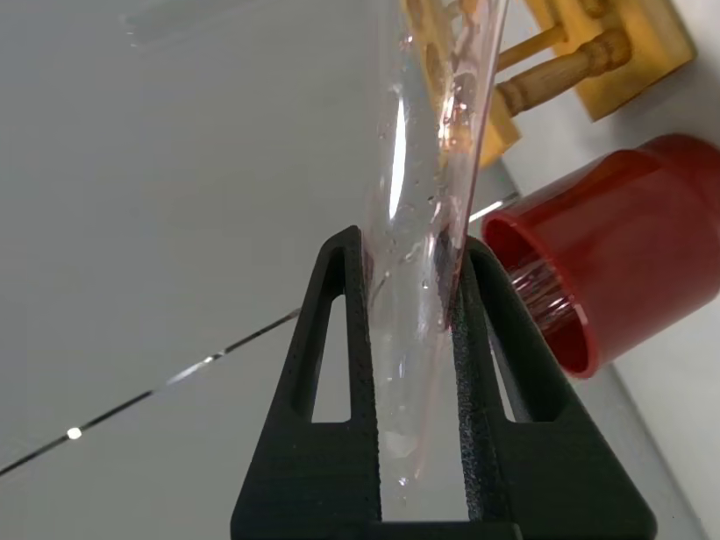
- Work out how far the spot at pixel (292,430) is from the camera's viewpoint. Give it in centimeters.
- The camera is 8.1 centimeters from the spot at pixel (292,430).
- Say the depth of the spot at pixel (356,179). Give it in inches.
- It's 17.1 inches away.
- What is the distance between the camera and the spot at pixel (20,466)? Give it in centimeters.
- Approximately 41.2 centimeters.
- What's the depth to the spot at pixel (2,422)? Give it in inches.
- That's 16.2 inches.
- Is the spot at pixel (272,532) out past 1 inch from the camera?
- yes
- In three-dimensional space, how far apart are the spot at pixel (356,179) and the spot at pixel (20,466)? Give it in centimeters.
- ~32.8 centimeters
